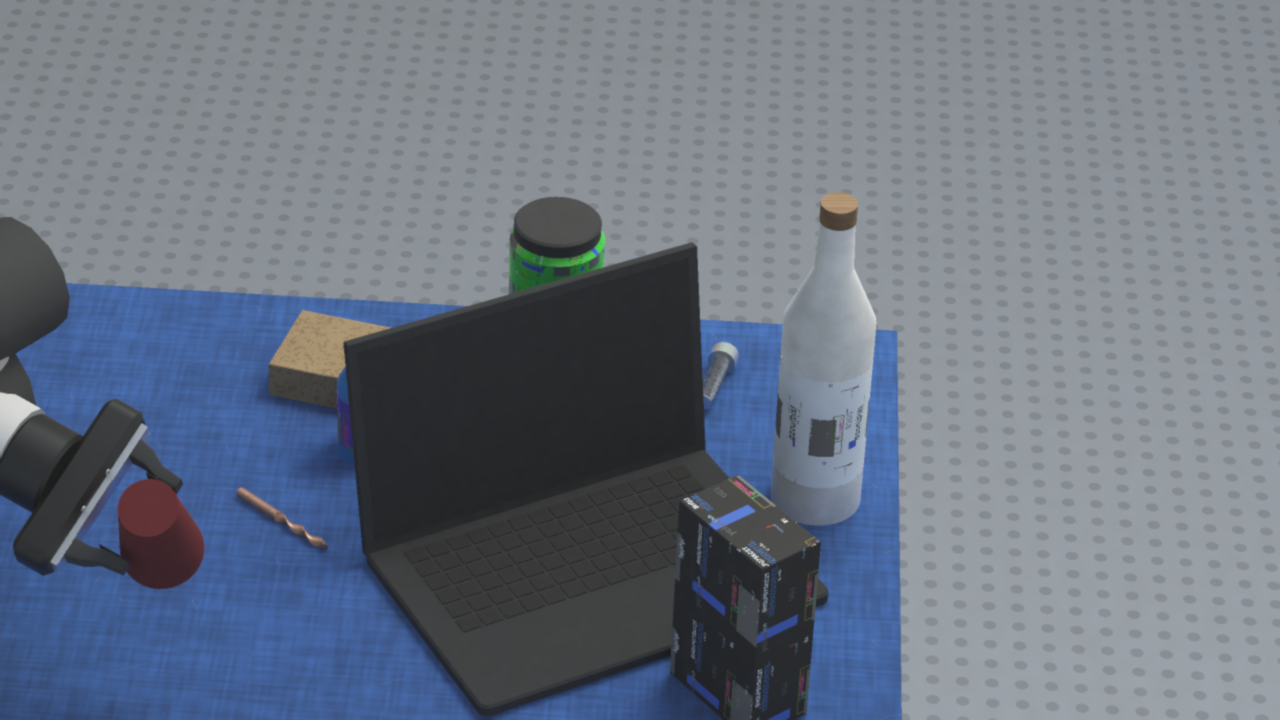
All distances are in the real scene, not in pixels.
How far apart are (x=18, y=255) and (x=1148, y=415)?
7.492 feet

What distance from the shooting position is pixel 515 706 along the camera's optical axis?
9.761ft

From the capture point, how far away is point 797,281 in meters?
5.066

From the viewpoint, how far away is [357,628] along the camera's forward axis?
304.8cm

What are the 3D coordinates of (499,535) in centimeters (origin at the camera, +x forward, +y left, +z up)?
(312.9, 11.6, -14.5)

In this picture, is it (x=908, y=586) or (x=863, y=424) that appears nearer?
(x=863, y=424)

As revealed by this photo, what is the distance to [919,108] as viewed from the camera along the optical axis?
542.0 centimetres

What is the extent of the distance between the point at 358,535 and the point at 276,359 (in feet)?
0.700

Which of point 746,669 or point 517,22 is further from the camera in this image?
point 517,22

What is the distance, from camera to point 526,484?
3155 millimetres

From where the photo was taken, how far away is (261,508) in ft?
10.354

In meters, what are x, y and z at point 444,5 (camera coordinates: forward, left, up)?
(5.597, 0.289, 0.523)

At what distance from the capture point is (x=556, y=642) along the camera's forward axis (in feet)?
9.925

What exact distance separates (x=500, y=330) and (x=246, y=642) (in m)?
0.324

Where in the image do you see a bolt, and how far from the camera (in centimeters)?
(718, 369), 331.3 centimeters

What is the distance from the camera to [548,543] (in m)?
3.124

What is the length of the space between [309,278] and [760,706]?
219.0 cm

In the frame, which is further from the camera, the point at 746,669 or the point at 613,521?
the point at 613,521
